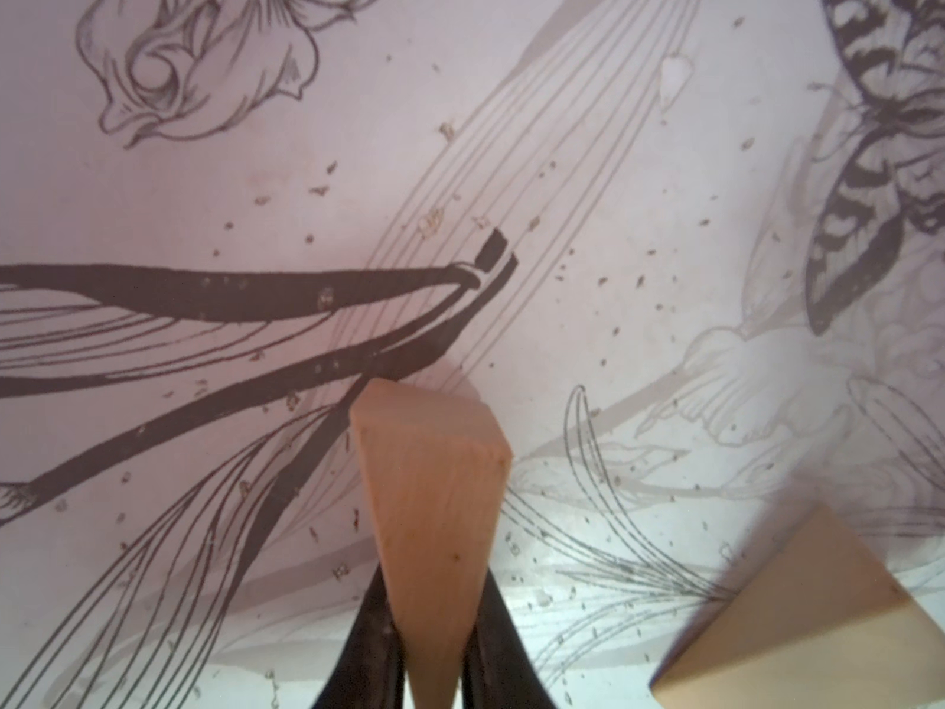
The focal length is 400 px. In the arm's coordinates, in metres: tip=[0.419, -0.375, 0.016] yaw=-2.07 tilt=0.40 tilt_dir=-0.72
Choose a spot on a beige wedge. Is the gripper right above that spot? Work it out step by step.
Beige wedge: pixel (432, 491)
Where the gripper would land: (436, 572)
Gap right in the image: about -0.003 m
Gap up in the image: about 0.030 m
Image right, in the arm's axes = (cos(yaw), sin(yaw)) = (cos(-2.07), sin(-2.07)) = (-0.479, -0.878)
Image up, in the arm's axes = (-sin(yaw), cos(yaw)) = (0.878, -0.479)
Move = gap right * image right + gap up * image up = -0.003 * (-0.479, -0.878) + 0.030 * (0.878, -0.479) = (0.028, -0.012) m
Goal = tip + move = (0.419, -0.375) + (0.028, -0.012) = (0.447, -0.387) m
Distance to move = sqrt(0.028^2 + (-0.012)^2) = 0.030 m
Lined up (within 0.02 m)? 0.030 >= 0.02, so no
